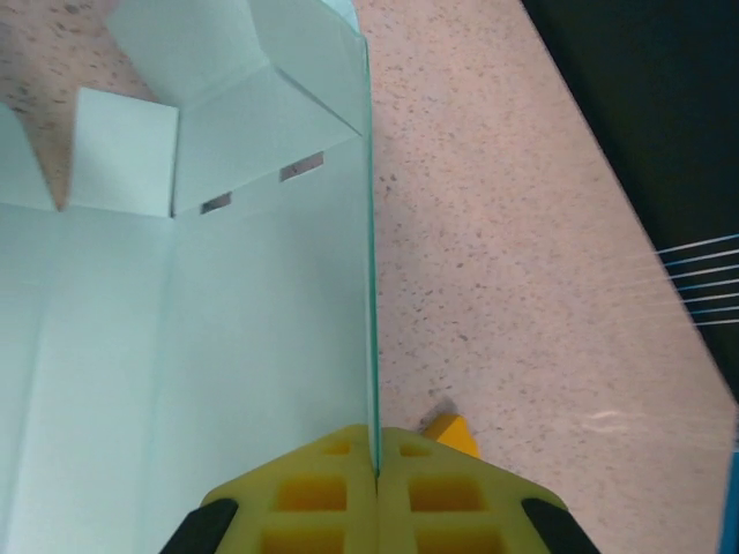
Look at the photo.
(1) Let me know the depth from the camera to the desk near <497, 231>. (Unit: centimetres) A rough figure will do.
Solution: From the lens, the desk near <497, 231> is about 33cm away.
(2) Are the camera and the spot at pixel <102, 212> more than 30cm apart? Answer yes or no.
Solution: No.
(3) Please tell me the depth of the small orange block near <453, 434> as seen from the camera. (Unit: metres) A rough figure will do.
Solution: Measured from the camera, the small orange block near <453, 434> is 0.25m away.
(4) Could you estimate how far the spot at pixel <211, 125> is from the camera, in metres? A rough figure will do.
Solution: The distance from the camera to the spot at pixel <211, 125> is 0.18m.
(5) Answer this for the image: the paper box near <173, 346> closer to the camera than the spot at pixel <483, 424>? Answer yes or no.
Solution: Yes.
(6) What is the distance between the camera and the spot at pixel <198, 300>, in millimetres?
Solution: The estimated depth of the spot at pixel <198, 300> from the camera is 165mm.
